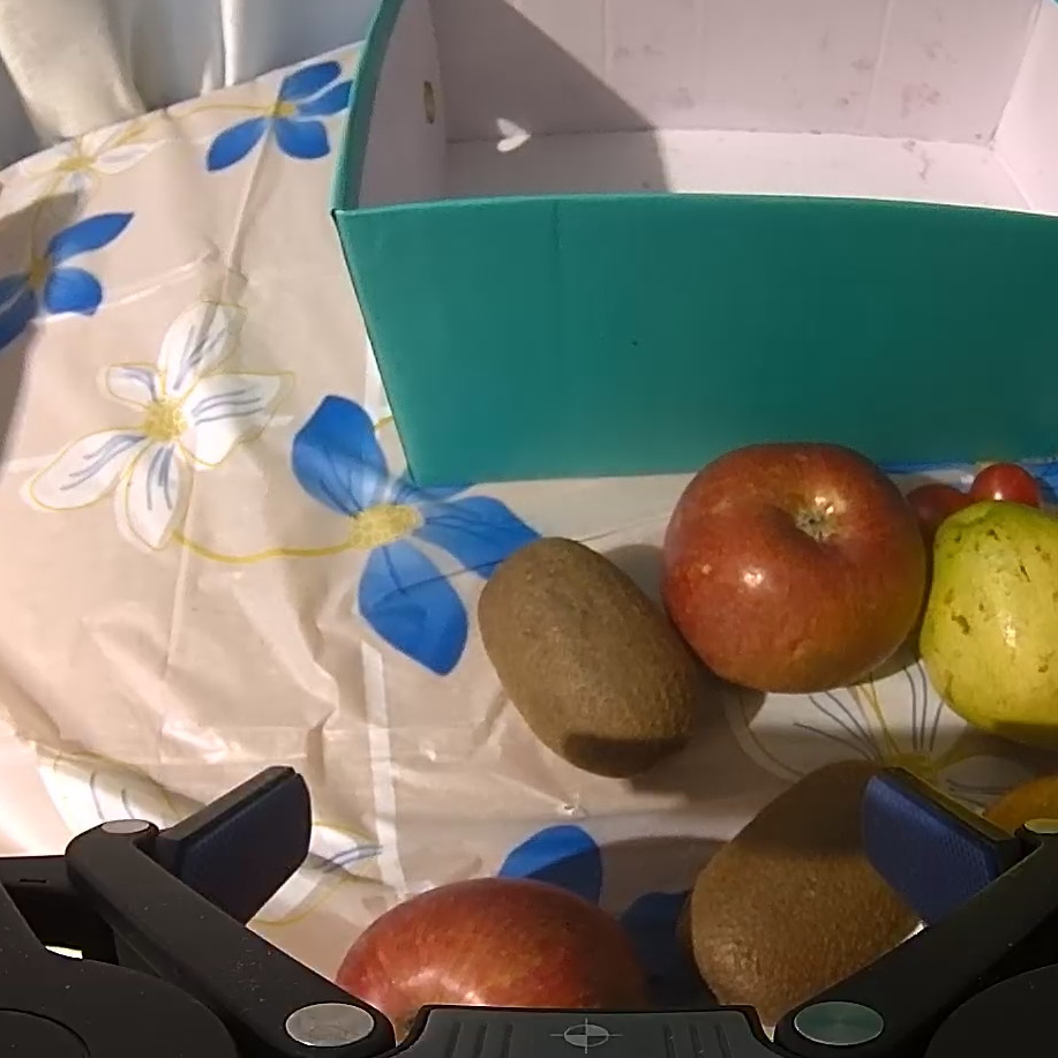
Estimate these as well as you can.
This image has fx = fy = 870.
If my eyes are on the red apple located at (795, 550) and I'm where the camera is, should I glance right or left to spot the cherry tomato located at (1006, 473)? right
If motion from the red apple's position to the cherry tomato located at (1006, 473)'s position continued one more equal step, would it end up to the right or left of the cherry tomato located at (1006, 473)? right
